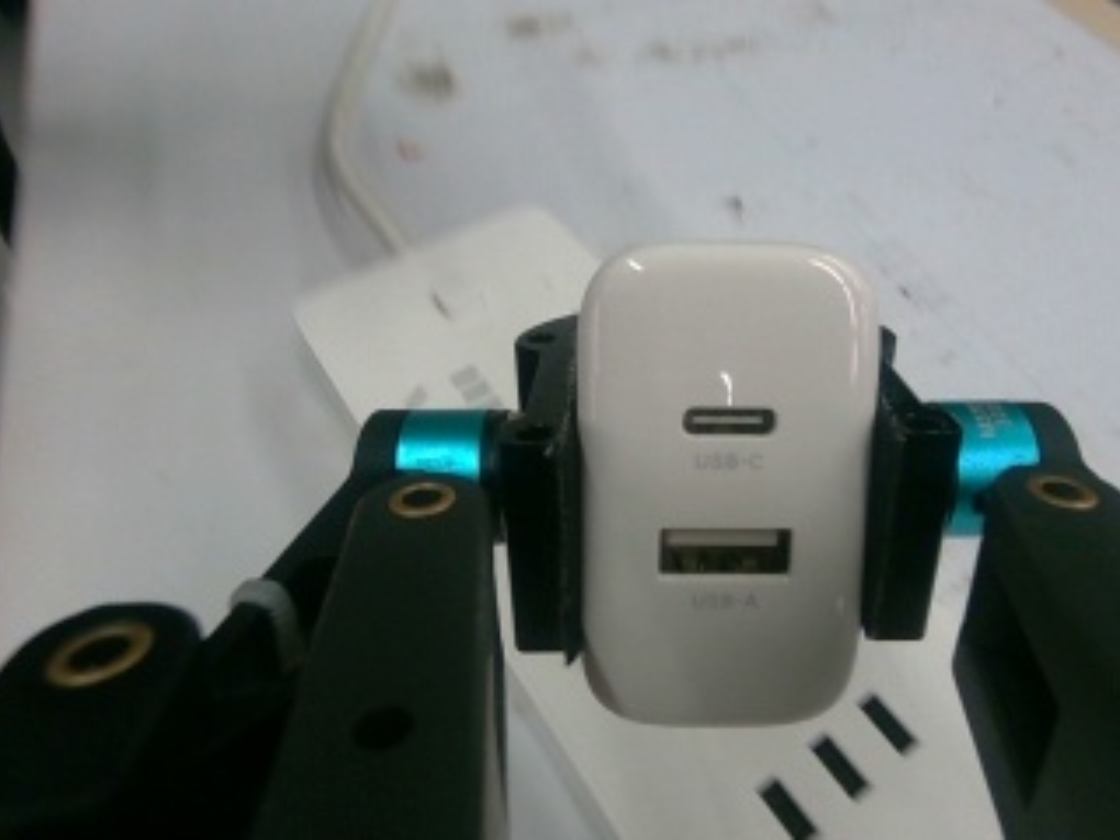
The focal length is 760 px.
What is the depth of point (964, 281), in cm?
28.0
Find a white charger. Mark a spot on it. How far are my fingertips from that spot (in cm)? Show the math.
Where the fingertips would meet: pixel (696, 463), depth: about 11.2 cm
White charger: pixel (726, 351), depth: about 8.0 cm
Ahead = object depth - fingertip depth = 8.0 - 11.2 = -3.2 cm
Right of the fingertips: about 0.1 cm
Down from the fingertips: about -1.4 cm
Distance = sqrt(ahead^2 + right^2 + down^2) = sqrt((-3.2)^2 + 0.1^2 + (-1.4)^2) = 3.5 cm
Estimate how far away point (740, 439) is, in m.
0.080
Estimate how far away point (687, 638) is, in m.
0.084
